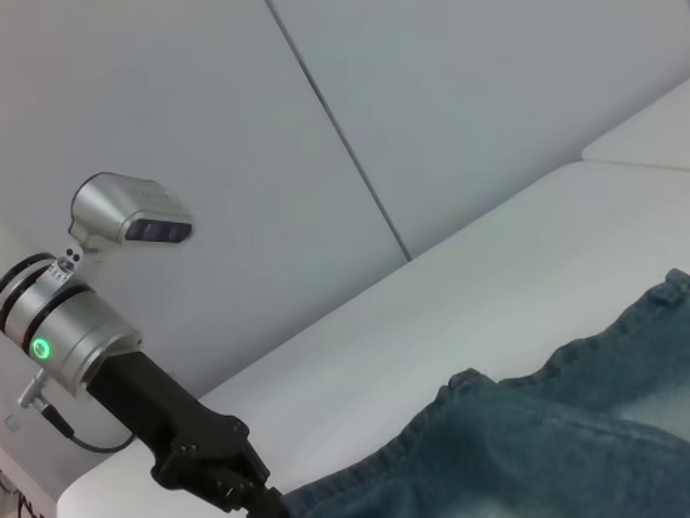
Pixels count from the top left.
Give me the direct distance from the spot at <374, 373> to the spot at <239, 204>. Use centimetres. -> 22.8 cm
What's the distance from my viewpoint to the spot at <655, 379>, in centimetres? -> 51.1 cm
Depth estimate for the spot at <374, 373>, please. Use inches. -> 27.6 in
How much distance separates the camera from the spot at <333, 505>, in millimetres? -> 545 mm
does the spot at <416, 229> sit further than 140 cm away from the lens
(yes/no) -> No
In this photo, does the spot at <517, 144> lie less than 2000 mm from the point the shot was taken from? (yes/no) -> Yes
